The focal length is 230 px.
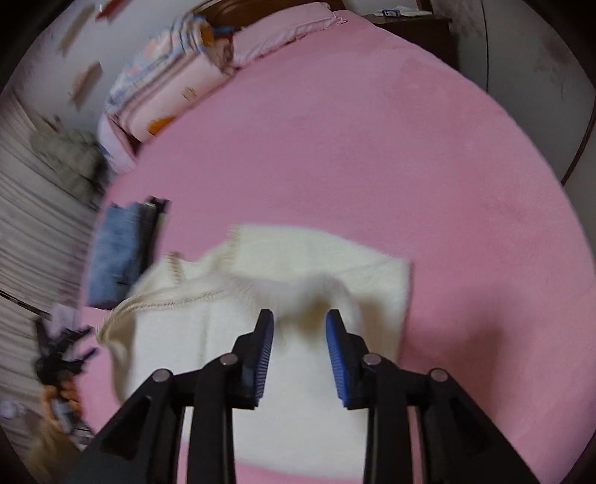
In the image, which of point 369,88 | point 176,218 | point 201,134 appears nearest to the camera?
point 369,88

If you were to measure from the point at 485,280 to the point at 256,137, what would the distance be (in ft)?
1.654

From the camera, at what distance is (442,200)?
9.46 inches

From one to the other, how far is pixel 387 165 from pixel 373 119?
0.398 ft

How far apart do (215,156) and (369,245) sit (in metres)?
0.456

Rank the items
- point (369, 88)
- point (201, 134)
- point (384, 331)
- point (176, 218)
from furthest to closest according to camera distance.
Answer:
1. point (201, 134)
2. point (176, 218)
3. point (369, 88)
4. point (384, 331)

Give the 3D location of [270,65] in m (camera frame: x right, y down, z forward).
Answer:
(-0.116, -0.766, 0.673)

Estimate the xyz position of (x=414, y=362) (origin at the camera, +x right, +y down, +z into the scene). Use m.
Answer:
(0.115, 0.108, 0.190)

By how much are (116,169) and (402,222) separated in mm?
1506

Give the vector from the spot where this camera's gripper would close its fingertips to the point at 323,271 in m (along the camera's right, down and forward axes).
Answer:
(0.027, -0.018, 0.140)

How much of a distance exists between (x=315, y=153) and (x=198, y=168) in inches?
13.53

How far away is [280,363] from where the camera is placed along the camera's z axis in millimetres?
239

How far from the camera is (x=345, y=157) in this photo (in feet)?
1.090

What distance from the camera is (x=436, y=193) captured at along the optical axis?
0.810ft

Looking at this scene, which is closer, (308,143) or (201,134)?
(308,143)

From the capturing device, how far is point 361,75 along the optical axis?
0.410 metres

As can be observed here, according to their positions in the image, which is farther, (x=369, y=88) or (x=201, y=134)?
(x=201, y=134)

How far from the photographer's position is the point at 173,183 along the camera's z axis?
571mm

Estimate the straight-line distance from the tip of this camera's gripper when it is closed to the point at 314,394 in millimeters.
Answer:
143

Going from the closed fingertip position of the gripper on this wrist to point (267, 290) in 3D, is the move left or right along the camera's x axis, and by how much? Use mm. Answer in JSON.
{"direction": "left", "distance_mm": 40}

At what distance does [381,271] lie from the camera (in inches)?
9.44

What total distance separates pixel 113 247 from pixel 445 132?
0.766m

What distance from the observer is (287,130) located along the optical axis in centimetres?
42.5

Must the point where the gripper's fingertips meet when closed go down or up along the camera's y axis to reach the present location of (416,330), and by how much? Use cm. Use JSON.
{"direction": "down", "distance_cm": 4.0}

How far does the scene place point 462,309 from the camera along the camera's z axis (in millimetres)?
188

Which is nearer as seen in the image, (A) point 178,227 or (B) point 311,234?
(B) point 311,234

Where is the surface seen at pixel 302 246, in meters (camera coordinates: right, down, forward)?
(0.004, -0.012, 0.292)
